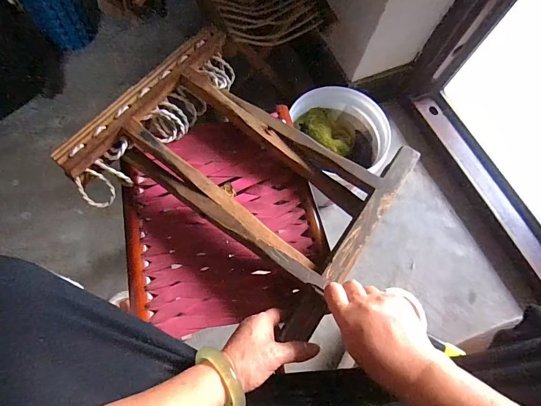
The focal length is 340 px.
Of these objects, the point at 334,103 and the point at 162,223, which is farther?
the point at 334,103

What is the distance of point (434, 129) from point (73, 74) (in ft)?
3.305

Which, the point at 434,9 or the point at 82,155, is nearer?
the point at 82,155

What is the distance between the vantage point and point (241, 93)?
847mm

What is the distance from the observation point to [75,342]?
31.8 centimetres

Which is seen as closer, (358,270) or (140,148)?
(140,148)

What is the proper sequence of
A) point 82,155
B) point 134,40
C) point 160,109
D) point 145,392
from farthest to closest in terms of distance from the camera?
point 134,40, point 160,109, point 82,155, point 145,392

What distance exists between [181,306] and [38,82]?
2.671ft

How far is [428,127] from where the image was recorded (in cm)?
89.6

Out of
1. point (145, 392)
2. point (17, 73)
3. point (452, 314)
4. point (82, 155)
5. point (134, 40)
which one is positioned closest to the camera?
point (145, 392)

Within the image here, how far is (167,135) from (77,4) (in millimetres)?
730

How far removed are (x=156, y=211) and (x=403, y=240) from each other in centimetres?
56.9

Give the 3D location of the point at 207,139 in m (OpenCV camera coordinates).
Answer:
(-0.102, -0.101, 0.542)

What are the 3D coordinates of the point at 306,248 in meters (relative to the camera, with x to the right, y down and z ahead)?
(0.049, 0.062, 0.472)

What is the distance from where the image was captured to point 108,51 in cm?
102.3

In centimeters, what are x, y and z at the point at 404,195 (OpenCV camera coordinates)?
(31.7, -1.7, 83.5)

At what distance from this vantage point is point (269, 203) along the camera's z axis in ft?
1.647

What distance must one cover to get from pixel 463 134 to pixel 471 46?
0.200 meters

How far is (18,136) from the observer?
2.611 ft

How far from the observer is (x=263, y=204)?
0.500 metres

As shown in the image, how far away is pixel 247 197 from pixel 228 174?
0.161 ft

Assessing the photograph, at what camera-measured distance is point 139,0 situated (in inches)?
40.63

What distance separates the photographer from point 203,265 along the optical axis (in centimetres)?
46.2
